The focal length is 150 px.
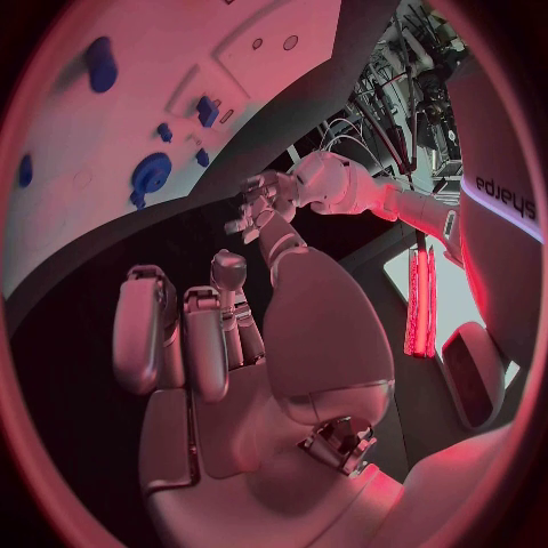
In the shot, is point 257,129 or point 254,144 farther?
point 254,144

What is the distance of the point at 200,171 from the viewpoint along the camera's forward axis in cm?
27.8

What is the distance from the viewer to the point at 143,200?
17.4 centimetres

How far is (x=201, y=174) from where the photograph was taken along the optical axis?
292 millimetres

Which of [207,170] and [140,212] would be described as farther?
[207,170]

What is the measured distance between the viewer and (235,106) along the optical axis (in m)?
0.166

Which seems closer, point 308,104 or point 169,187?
point 169,187

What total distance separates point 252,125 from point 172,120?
187 millimetres

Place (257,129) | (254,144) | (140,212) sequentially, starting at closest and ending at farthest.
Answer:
(140,212) < (257,129) < (254,144)

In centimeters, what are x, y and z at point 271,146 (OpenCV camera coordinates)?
(0.5, -33.7, 44.4)

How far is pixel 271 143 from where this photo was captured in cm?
41.4

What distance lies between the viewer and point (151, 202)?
0.729 ft

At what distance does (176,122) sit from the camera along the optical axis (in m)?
0.129

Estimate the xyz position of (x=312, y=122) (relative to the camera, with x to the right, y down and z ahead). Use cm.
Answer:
(15.2, -43.2, 43.7)

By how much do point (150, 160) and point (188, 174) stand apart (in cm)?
12.4

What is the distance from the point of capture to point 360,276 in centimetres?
233.1

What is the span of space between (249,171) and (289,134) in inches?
7.52

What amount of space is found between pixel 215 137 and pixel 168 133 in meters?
0.112

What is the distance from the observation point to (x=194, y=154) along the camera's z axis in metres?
0.214

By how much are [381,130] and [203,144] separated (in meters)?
0.663

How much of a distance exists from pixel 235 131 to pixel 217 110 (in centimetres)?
13.6

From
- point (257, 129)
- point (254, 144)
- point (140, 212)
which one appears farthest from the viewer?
point (254, 144)

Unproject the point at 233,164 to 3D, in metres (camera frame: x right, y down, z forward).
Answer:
(-0.102, -0.243, 0.383)
